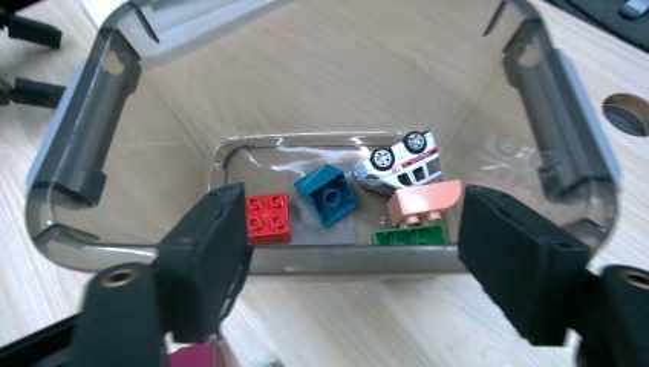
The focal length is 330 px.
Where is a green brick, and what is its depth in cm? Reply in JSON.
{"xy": [409, 236], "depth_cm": 22.6}
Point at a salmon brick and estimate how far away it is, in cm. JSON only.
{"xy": [423, 204], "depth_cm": 22.9}
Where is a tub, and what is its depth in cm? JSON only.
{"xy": [84, 138], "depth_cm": 16.1}
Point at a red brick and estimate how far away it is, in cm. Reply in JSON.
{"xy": [268, 216], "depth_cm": 24.1}
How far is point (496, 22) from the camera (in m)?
0.192
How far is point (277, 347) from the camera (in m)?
0.224
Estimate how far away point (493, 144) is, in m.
0.209
